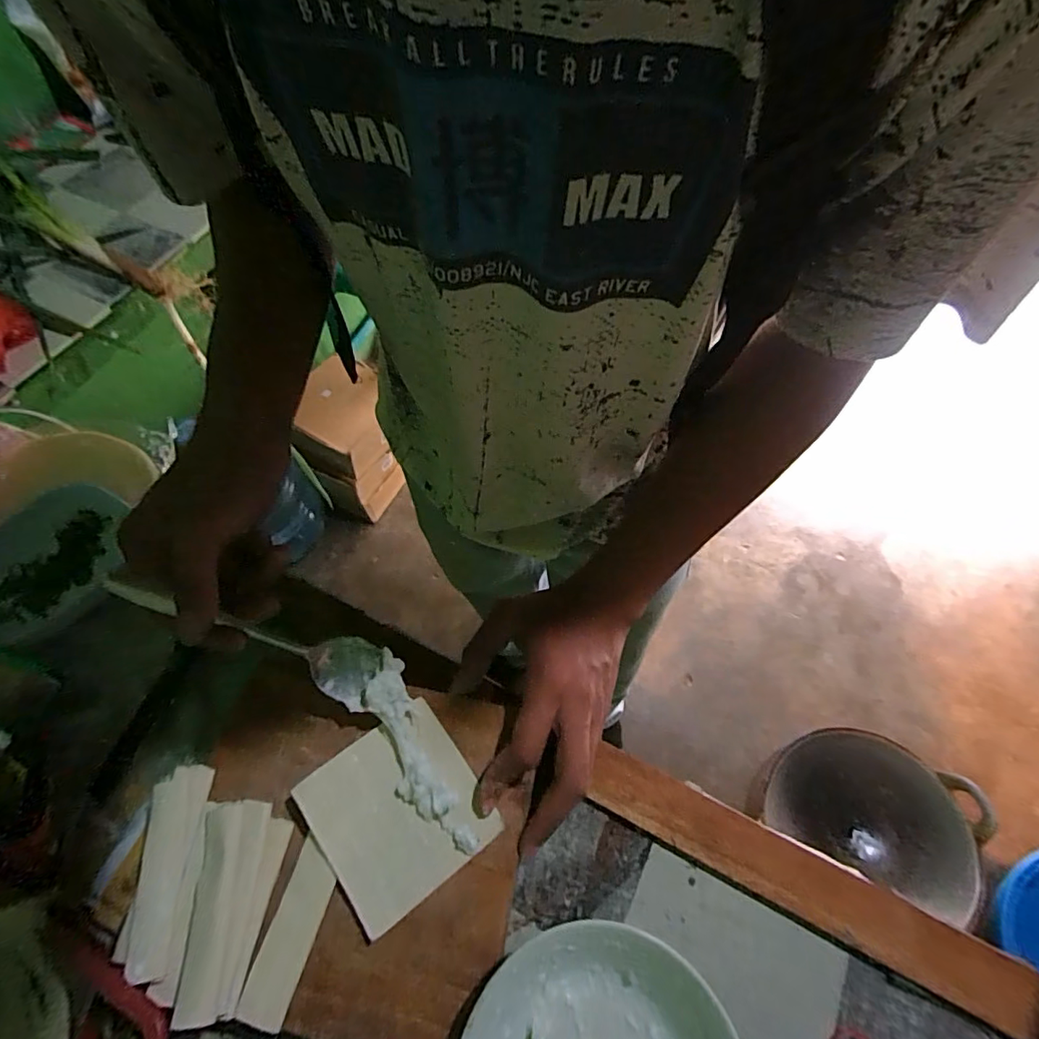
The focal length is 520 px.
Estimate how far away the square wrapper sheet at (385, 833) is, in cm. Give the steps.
Edge pixels: (326, 861), (468, 764)
True size across the view ~ 10.9 cm
Size in pixels = sqrt((468 - 326)**2 + (861 - 764)**2) = 172 px
Distance from the camera = focal length * true size / size in pixels = 520 * 10.9 / 172 = 33.0 cm
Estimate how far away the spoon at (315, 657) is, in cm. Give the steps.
Edge pixels: (106, 580), (367, 711)
True size across the view ~ 17.7 cm
Size in pixels = sqrt((367 - 106)**2 + (711 - 580)**2) = 292 px
Distance from the camera = focal length * true size / size in pixels = 520 * 17.7 / 292 = 31.5 cm
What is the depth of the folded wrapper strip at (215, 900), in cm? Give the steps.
Edge pixels: (242, 801), (202, 1027)
True size across the view ~ 13.2 cm
Size in pixels = sqrt((242 - 202)**2 + (1027 - 801)**2) = 230 px
Distance from the camera = focal length * true size / size in pixels = 520 * 13.2 / 230 = 29.8 cm
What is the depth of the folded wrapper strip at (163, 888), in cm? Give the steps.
Edge pixels: (189, 766), (133, 985)
True size across the view ~ 13.9 cm
Size in pixels = sqrt((189 - 133)**2 + (985 - 766)**2) = 226 px
Distance from the camera = focal length * true size / size in pixels = 520 * 13.9 / 226 = 32.0 cm
